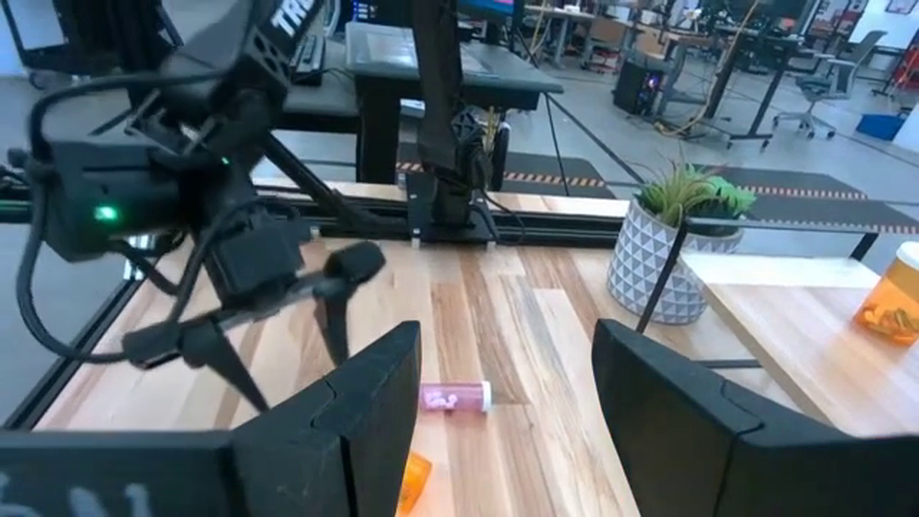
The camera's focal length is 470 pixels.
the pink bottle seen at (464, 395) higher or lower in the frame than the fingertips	lower
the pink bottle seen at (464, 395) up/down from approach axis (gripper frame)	down by 21.0 cm
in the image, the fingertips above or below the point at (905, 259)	below
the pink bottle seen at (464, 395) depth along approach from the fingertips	25.8 cm
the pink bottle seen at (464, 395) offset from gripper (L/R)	left by 1.5 cm
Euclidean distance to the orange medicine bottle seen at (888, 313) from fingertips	38.6 cm
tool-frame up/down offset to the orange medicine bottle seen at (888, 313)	down by 10.5 cm
